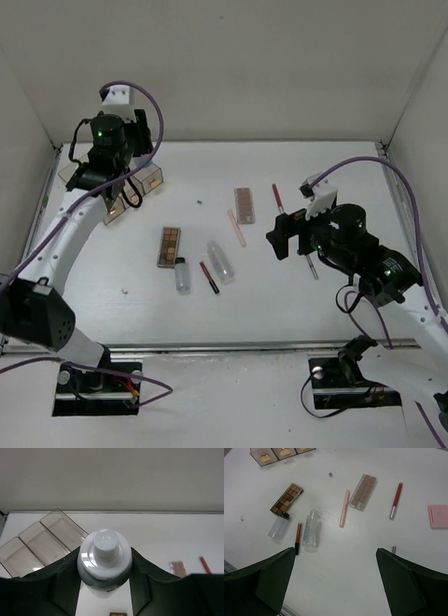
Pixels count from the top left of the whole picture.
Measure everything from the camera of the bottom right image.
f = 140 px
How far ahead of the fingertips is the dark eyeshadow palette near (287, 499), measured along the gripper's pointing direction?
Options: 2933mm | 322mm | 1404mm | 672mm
322mm

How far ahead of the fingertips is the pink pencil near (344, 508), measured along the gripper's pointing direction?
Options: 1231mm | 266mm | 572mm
266mm

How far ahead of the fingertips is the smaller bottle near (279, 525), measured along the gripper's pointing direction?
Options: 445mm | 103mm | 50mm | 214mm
214mm

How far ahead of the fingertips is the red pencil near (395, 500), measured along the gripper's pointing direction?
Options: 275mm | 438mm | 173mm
275mm

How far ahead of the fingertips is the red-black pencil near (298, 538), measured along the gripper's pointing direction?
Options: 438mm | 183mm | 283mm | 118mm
183mm

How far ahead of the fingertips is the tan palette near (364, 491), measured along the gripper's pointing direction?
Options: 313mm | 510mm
313mm

